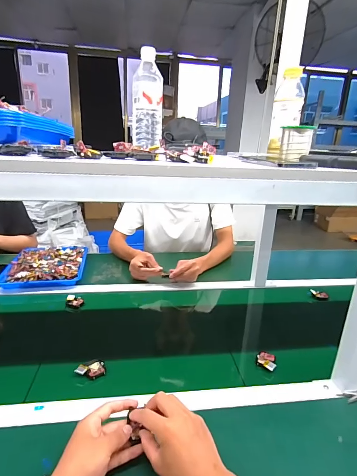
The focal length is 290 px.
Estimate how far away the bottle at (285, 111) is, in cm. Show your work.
Opposite edges: (290, 67), (278, 157)
True span ≈ 21.5 cm
Apparent span = √((290 − 278)² + (157 − 67)²) = 91 px
Distance from the camera = focal length × true span ÷ apparent span = 290 × 21.5 ÷ 91 = 68.5 cm
